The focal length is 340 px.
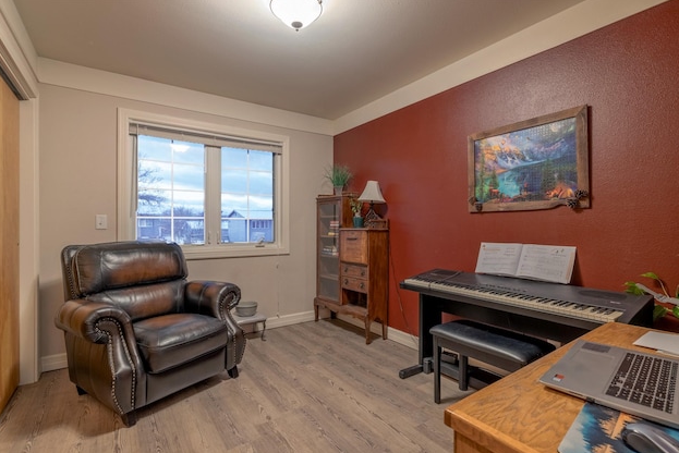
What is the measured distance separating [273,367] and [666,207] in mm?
2705

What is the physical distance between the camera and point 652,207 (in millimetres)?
1789

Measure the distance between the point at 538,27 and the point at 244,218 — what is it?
303 cm

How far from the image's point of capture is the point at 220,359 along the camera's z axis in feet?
7.79

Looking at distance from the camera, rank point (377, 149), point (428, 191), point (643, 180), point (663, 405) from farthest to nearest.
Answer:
point (377, 149)
point (428, 191)
point (643, 180)
point (663, 405)

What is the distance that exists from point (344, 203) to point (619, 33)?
2.43 meters

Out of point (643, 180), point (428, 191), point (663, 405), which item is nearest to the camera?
point (663, 405)

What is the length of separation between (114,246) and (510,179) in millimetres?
2917

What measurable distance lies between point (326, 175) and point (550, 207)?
8.37 ft

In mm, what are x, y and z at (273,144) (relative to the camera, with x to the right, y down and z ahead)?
(-748, -926, 3786)

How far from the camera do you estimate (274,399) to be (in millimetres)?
2199

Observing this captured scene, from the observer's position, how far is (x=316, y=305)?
12.8 feet

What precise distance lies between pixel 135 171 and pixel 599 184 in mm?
3541

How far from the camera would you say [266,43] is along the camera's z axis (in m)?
2.40

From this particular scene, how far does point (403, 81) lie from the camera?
307cm

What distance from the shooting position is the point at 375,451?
5.53 ft

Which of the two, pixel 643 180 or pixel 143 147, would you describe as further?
pixel 143 147

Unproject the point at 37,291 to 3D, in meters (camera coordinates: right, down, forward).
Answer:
(-2.29, 0.49, 2.54)

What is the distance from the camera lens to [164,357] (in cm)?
199

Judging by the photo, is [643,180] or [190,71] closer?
[643,180]

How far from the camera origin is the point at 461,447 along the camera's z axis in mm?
671

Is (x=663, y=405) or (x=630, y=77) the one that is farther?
(x=630, y=77)

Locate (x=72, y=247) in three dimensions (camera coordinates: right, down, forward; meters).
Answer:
(-1.85, 0.15, 2.33)
